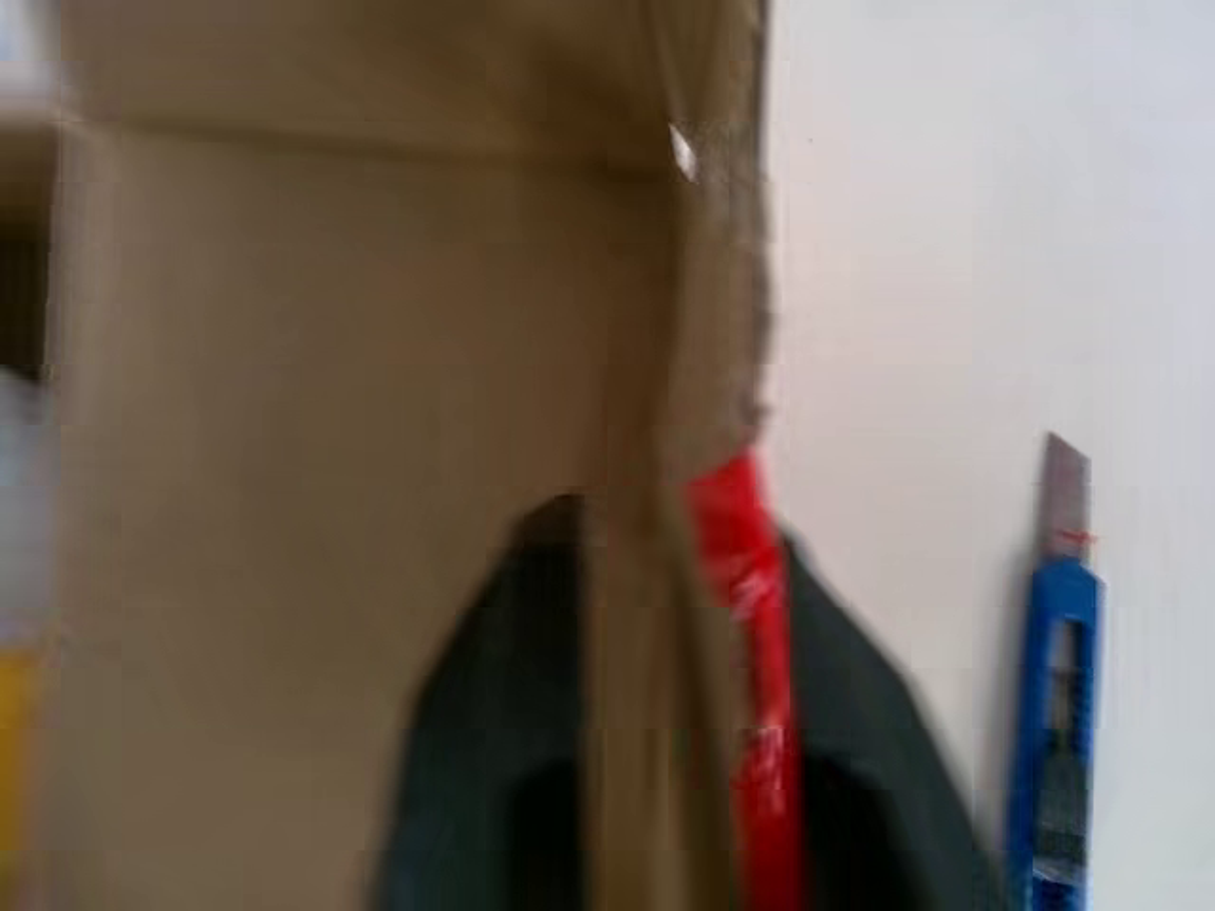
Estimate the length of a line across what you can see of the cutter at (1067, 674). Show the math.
Actual size ≈ 1.7 cm
Edges: (1019, 671), (1099, 676)
Size in the image = sqrt((1099 - 1019)^2 + (676 - 671)^2) = 80 px
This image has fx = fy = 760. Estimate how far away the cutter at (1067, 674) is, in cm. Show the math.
Distance from the camera = focal length * actual size / size in the image = 760 * 1.7 / 80 = 16.1 cm
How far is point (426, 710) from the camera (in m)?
0.065
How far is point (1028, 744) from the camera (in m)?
0.167
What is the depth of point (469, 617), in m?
0.075
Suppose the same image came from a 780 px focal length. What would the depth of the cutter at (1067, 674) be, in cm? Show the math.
Distance from the camera = focal length * actual size / size in the image = 780 * 1.7 / 80 = 16.6 cm
